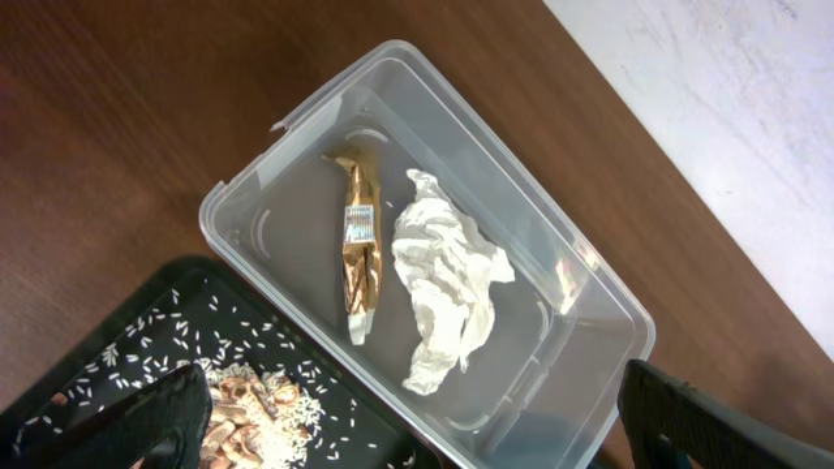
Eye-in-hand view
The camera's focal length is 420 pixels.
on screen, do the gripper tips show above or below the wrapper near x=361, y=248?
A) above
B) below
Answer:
B
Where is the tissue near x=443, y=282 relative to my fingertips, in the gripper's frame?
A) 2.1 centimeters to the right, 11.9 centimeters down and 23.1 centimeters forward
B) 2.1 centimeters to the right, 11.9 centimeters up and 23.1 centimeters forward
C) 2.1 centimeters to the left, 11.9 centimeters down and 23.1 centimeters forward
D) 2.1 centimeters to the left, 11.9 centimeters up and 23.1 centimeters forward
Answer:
A
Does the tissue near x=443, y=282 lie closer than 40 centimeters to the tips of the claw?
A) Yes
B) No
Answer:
A
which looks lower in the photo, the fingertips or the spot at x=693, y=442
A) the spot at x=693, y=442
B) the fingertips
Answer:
A
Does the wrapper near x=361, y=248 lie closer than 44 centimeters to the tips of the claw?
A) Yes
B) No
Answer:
A
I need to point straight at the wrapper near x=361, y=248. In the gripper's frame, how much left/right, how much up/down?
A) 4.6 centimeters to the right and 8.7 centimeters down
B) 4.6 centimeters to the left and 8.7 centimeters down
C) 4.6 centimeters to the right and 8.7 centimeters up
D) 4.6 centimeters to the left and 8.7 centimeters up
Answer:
B
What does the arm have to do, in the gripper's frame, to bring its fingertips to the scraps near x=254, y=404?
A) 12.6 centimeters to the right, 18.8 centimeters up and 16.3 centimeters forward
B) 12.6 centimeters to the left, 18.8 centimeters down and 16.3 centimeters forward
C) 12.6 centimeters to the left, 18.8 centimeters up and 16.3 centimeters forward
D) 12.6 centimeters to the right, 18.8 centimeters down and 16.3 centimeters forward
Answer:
B
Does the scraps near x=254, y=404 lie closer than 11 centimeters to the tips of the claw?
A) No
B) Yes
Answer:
A
